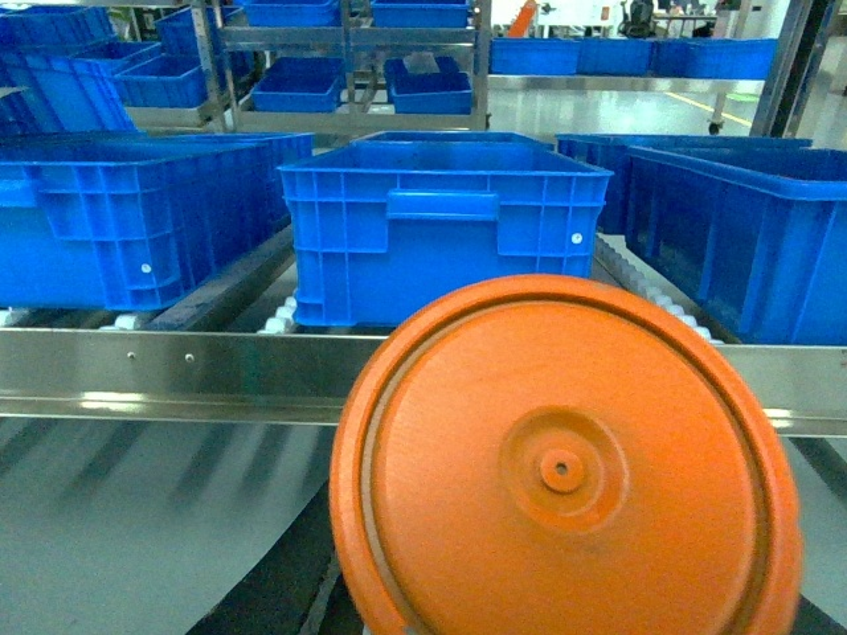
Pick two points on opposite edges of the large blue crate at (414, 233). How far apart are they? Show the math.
Physical size ≈ 29.1 cm
Opposite edges: (295, 233), (593, 233)
Size in pixels = 593 - 295 = 298 px
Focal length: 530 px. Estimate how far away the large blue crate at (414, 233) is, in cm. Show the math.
Distance from the camera = focal length · physical size / size in pixels = 530 · 29.1 / 298 = 51.8 cm
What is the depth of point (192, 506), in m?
0.802
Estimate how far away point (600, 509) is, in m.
0.072
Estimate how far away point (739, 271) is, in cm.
55.2
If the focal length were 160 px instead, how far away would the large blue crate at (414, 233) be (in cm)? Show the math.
Distance from the camera = focal length · physical size / size in pixels = 160 · 29.1 / 298 = 15.6 cm
